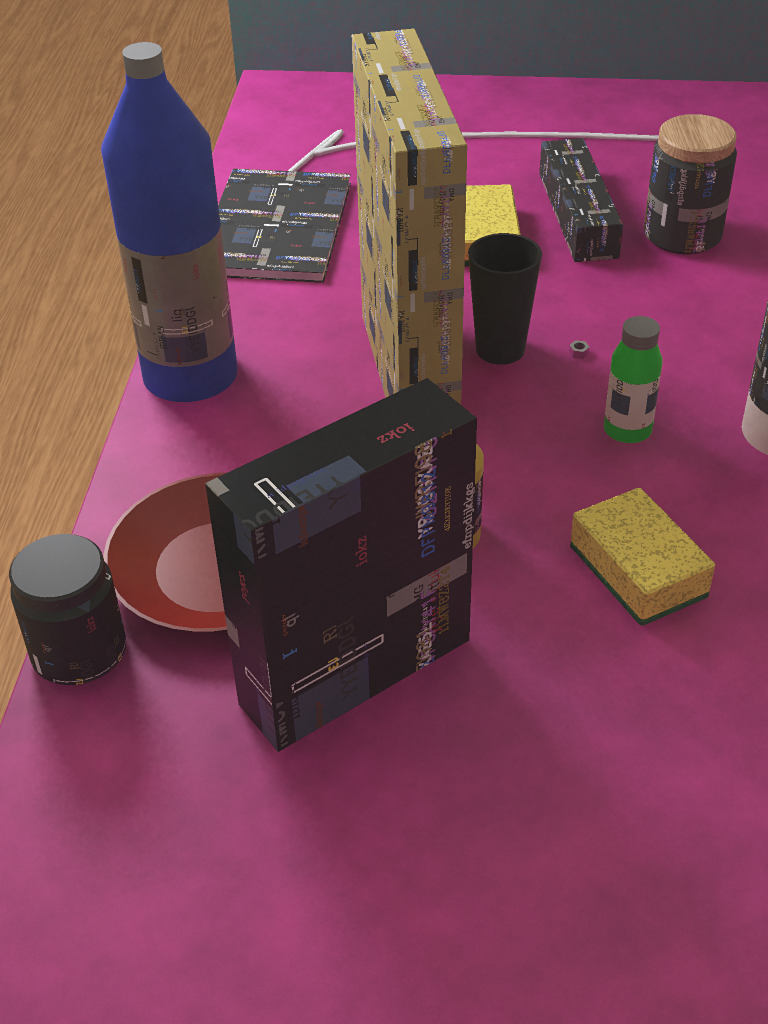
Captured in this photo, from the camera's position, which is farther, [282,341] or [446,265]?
[282,341]

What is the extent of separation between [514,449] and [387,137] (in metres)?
0.299

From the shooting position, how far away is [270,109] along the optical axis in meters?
1.626

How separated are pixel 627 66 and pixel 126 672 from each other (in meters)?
1.049

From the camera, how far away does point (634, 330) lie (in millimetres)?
1110

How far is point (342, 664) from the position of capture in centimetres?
93.0

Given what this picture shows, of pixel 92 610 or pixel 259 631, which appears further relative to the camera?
pixel 92 610

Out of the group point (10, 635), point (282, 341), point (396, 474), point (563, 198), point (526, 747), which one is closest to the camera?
point (396, 474)

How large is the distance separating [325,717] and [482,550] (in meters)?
0.209

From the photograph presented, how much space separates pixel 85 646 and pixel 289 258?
55.1cm

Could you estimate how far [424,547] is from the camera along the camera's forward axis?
91.0 cm

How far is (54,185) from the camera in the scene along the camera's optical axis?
3.218 metres

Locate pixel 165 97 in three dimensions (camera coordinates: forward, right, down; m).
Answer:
(1.057, -0.170, -0.323)

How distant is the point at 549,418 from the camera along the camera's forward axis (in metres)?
1.199

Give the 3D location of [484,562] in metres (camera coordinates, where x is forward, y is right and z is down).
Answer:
(1.073, 0.079, 0.040)

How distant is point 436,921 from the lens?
84.8cm

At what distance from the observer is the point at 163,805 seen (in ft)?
2.999
